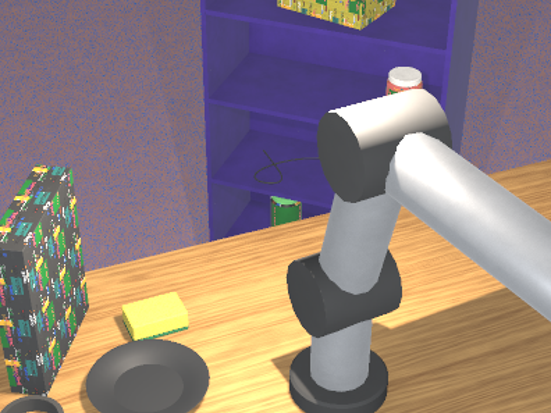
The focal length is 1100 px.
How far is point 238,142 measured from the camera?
2874 millimetres

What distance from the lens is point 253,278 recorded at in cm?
179.9

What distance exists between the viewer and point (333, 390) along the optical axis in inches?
60.42

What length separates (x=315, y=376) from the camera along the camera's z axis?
1545 millimetres

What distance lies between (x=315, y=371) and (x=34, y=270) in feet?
1.353

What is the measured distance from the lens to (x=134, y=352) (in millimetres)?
1631

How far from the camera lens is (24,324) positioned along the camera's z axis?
149.6 centimetres

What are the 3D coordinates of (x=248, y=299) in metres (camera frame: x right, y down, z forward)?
(-0.043, 0.149, 1.754)

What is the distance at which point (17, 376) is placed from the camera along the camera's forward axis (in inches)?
61.25

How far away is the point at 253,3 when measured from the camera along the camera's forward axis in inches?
98.95

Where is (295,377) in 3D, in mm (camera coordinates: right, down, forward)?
(29, 243, 1557)

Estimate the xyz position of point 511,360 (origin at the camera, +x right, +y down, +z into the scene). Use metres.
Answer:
(0.352, 0.230, 1.640)

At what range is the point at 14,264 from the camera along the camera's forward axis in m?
1.437
